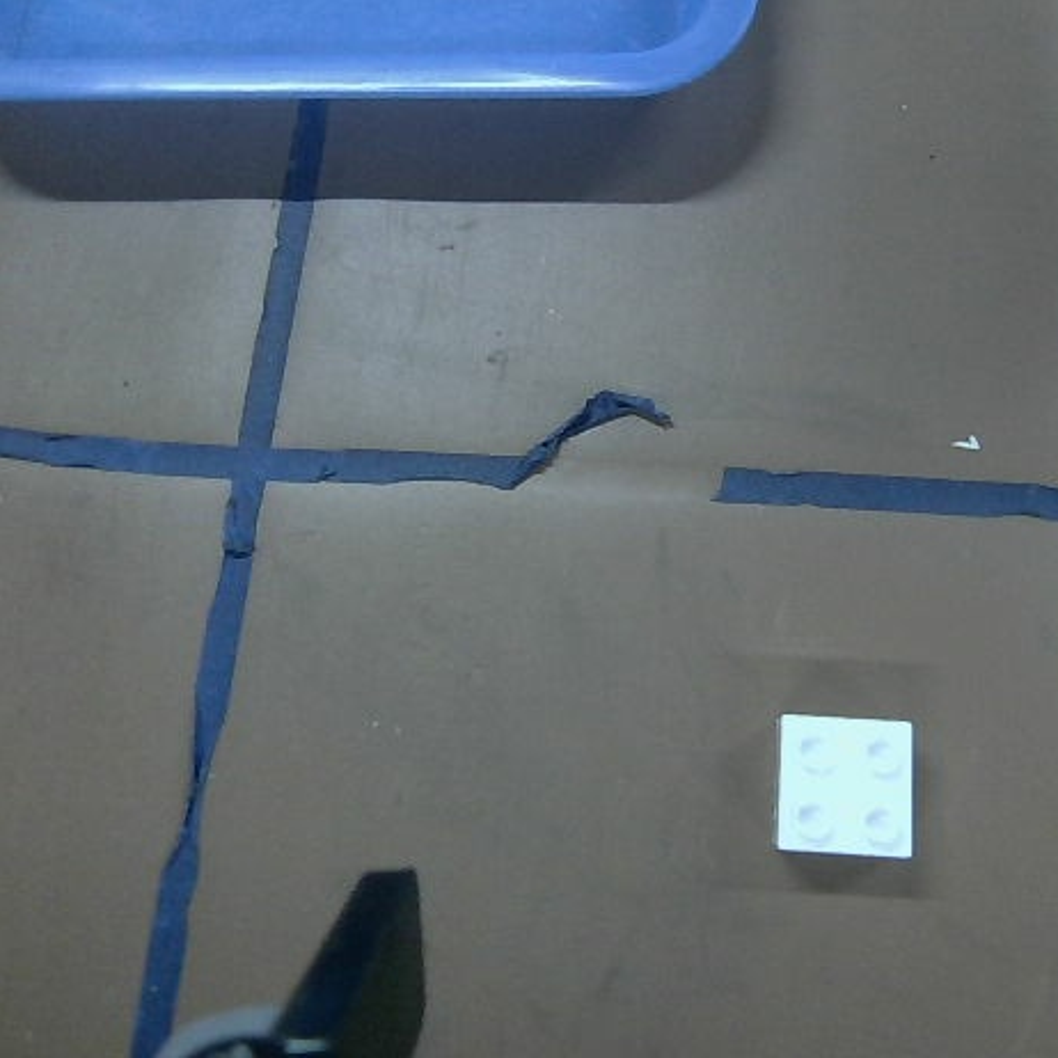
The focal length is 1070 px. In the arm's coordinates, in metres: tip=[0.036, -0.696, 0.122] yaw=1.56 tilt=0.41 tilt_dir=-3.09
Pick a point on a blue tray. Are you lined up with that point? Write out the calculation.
Blue tray: pixel (17, 28)
Where the gripper would land: (723, 868)
Gap right in the picture ≈ -0.222 m
Gap up in the picture ≈ 0.265 m
Picture right, in the arm's axes = (cos(yaw), sin(yaw)) = (cos(1.56), sin(1.56)) = (0.011, 1.000)
Picture up, in the arm's axes = (-sin(yaw), cos(yaw)) = (-1.000, 0.011)
Move = gap right × picture right + gap up × picture up = -0.222 × (0.011, 1.000) + 0.265 × (-1.000, 0.011) = (-0.267, -0.219) m
Goal = tip + move = (0.036, -0.696) + (-0.267, -0.219) = (-0.231, -0.915) m
Length of the move = √((-0.267)² + (-0.219)²) = 0.345 m
Lined up (within 0.02 m)? 0.345 ≥ 0.02, so no
